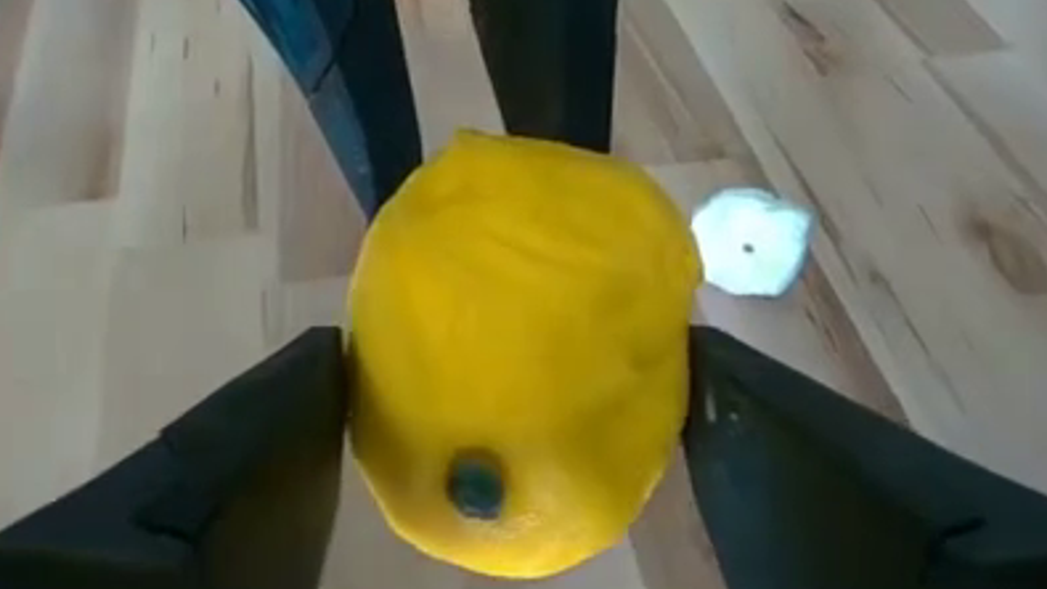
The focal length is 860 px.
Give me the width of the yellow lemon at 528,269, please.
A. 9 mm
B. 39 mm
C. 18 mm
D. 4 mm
B
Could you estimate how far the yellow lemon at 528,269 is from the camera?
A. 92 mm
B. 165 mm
A
